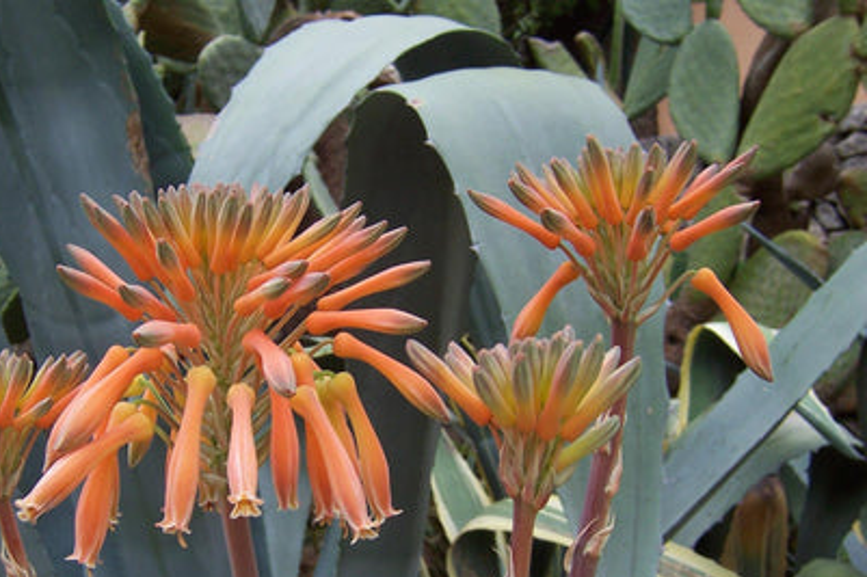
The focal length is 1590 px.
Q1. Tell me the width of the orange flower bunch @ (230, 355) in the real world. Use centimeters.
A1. Approximately 10.9 centimeters.

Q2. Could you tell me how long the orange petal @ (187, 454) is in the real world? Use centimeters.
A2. That's around 4.1 centimeters.

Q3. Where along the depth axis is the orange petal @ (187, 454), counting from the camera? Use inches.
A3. Roughly 14.5 inches.

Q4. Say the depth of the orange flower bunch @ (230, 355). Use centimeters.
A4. The orange flower bunch @ (230, 355) sits about 39.9 centimeters away.

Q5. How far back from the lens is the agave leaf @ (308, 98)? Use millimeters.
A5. It's about 621 millimeters away.

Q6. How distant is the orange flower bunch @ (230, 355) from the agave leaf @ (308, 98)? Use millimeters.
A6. 247 millimeters or so.

